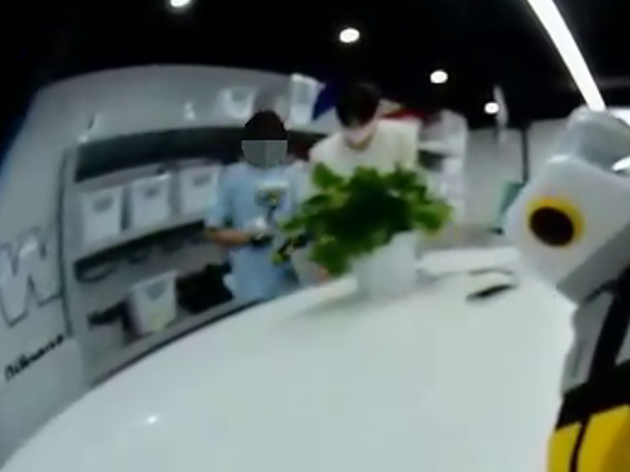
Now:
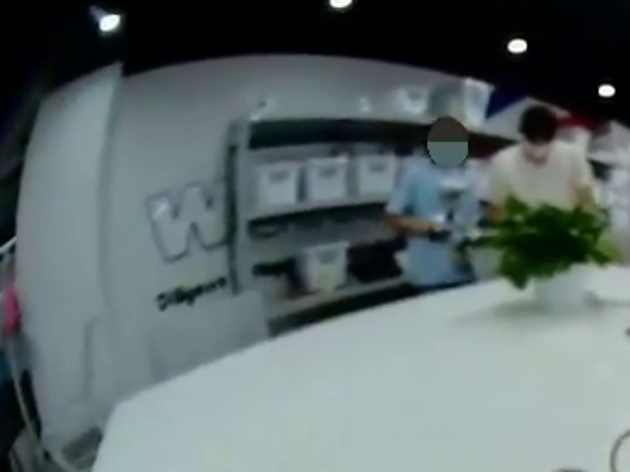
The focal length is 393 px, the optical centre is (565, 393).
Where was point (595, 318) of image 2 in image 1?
[429, 292]
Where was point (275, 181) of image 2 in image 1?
[99, 210]
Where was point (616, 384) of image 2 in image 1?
[459, 359]
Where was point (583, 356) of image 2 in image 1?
[412, 335]
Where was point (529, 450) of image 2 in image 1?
out of view
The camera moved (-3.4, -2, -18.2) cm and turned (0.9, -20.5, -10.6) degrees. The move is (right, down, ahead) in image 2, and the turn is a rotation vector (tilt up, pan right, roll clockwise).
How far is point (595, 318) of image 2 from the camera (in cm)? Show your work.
Match in image 1: (429, 292)
Lens distortion: too large to triangulate
Estimated depth ≈ 95.9 cm
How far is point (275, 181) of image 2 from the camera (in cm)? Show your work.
Match in image 1: (99, 210)
Lens distortion: too large to triangulate
Estimated depth ≈ 141.3 cm
